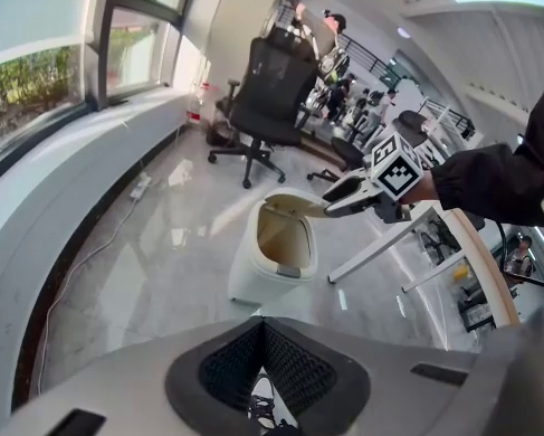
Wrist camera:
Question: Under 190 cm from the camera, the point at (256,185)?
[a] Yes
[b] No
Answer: a

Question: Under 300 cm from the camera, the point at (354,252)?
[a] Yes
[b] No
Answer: a

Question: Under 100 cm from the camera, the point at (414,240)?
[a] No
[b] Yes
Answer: a

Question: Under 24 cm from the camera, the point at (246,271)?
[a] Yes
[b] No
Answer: b

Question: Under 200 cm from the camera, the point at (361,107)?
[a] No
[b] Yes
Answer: a

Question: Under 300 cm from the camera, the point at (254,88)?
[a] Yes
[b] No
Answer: a

